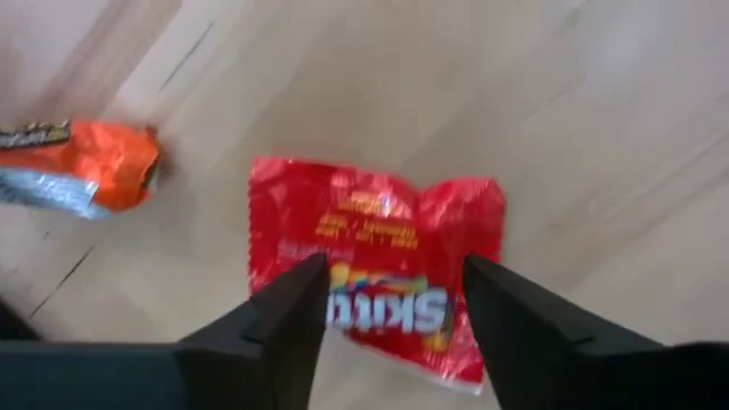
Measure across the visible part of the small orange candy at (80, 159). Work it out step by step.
Real span ≈ 3.2 cm
Edges: (80, 122), (80, 216)
Span in the image = 216 - 122 = 94 px
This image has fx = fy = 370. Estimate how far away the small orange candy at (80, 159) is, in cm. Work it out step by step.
Depth = focal length × real span / span in the image = 370 × 3.2 / 94 = 12.6 cm
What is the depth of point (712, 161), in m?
0.105
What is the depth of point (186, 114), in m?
0.126
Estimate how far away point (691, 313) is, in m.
0.117
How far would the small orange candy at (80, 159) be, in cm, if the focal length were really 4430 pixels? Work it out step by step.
Depth = focal length × real span / span in the image = 4430 × 3.2 / 94 = 150.8 cm
